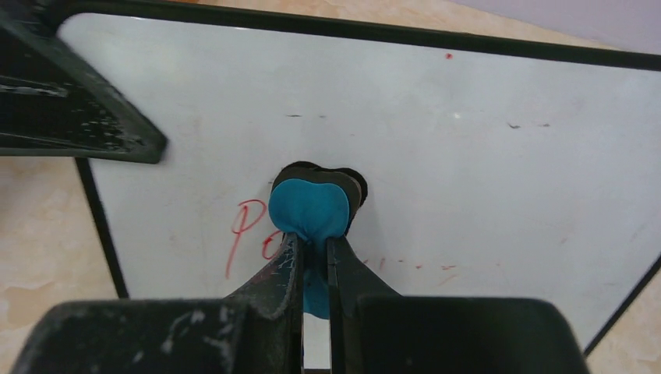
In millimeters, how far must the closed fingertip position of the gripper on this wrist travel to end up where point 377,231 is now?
29

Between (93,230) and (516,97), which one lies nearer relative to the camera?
(516,97)

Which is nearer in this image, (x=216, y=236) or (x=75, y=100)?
(x=75, y=100)

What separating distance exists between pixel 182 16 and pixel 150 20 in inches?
0.42

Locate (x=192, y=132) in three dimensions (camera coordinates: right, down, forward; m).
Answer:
(-0.054, -0.022, 0.131)

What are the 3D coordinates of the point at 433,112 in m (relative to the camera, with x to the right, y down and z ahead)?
(0.040, -0.030, 0.130)

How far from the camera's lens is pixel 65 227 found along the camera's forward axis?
0.258 m

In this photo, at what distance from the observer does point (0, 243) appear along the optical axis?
247 millimetres

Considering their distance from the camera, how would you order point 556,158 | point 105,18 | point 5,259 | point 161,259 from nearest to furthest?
point 105,18, point 556,158, point 161,259, point 5,259

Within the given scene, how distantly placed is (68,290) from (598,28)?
648 millimetres

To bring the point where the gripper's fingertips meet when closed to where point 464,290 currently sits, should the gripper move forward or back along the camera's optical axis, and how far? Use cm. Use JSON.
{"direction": "forward", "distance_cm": 3.2}

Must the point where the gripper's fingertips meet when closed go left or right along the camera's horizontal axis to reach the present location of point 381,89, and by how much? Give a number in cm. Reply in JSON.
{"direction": "right", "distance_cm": 2.3}

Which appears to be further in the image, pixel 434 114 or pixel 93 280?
pixel 93 280

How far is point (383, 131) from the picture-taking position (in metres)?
0.133

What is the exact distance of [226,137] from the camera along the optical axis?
133 millimetres

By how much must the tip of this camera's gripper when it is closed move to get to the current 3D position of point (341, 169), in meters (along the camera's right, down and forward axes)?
(0.008, -0.029, -0.007)

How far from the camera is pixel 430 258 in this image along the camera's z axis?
170 millimetres

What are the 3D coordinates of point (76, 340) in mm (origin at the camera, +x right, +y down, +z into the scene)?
(-24, 14, 32)

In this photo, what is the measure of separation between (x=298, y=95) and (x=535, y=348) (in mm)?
110

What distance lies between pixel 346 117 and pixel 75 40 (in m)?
0.096

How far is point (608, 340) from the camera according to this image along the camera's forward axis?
0.281 metres

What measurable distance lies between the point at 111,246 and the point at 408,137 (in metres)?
0.147

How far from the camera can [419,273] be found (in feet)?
0.574

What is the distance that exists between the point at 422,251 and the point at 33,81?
167mm

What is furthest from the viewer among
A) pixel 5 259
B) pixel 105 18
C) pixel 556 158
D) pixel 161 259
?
pixel 5 259

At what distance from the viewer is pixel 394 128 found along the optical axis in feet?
0.436

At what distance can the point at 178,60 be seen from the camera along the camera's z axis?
0.117 meters
